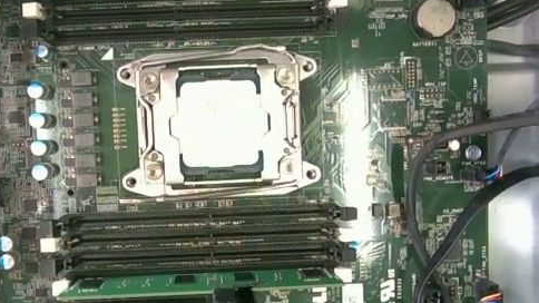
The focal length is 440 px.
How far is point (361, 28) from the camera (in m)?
0.227
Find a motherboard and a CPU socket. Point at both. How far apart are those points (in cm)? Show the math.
Motherboard: at (182, 125), depth ≈ 22.3 cm
CPU socket: at (219, 130), depth ≈ 22.3 cm
Offset in the image plane ≈ 1.9 cm
Depth offset = 22.3 - 22.3 = 0.0 cm
Total distance = √(offset in the image plane² + depth offset²) = √(1.9² + 0.0²) = 1.9 cm
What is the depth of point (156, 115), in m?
0.224
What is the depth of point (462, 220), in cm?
22.1
